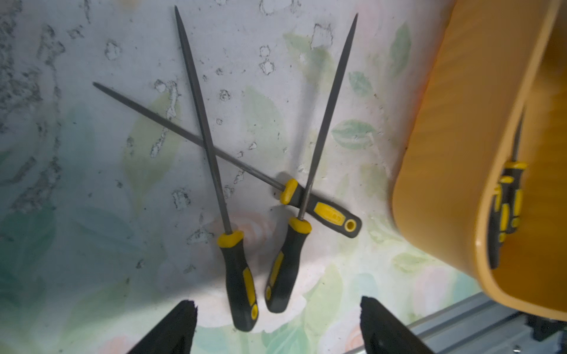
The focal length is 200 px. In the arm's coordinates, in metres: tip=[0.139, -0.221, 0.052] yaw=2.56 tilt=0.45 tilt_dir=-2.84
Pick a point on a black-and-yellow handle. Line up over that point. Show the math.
Black-and-yellow handle: pixel (241, 290)
Spot straight below the gripper: (260, 257)
Error right in the image ~ -0.014 m
Error up in the image ~ -0.012 m
Image right, in the arm's axes = (cos(yaw), sin(yaw)) = (cos(2.56), sin(2.56)) = (-0.836, 0.549)
Image up, in the arm's axes = (-sin(yaw), cos(yaw)) = (-0.549, -0.836)
Move = error right * image right + error up * image up = -0.014 * (-0.836, 0.549) + (-0.012) * (-0.549, -0.836) = (0.018, 0.002) m
New position = tip + move = (0.139, -0.221) + (0.018, 0.002) = (0.157, -0.219) m
Distance to move = sqrt(0.018**2 + 0.002**2) = 0.018 m
Lined up before moving (within 0.02 m)? 0.018 < 0.02, so yes
